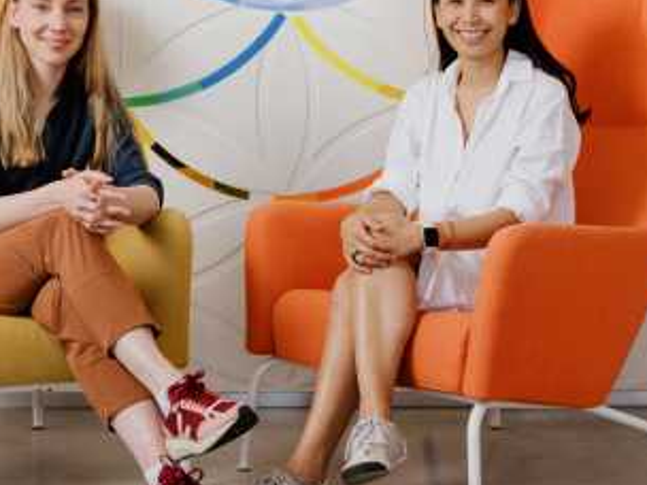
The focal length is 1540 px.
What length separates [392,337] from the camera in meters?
2.71

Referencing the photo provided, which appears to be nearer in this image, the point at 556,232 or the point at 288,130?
the point at 556,232

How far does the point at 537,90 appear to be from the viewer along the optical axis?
2.96 metres

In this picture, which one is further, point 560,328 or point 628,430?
point 628,430

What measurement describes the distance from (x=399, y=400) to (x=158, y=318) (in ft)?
3.35

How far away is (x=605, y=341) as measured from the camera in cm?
274

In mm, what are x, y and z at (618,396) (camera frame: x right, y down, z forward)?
(708, 371, 3755)

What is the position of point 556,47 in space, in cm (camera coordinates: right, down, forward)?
(49, -41, 328)

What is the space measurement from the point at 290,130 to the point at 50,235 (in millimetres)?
993

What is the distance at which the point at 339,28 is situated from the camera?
142 inches

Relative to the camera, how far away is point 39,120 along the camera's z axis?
3028 mm

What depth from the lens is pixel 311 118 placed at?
3625 millimetres

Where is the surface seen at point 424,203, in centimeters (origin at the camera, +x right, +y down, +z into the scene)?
(20, -8, 305)

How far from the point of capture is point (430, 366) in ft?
8.85

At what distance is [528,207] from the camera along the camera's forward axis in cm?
284

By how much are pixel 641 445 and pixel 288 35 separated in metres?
1.22

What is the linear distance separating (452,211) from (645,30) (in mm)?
535

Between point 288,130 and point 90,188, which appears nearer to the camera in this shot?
point 90,188

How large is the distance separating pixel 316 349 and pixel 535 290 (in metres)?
0.47

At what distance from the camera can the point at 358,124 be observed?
11.9ft

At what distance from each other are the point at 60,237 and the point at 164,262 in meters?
0.24
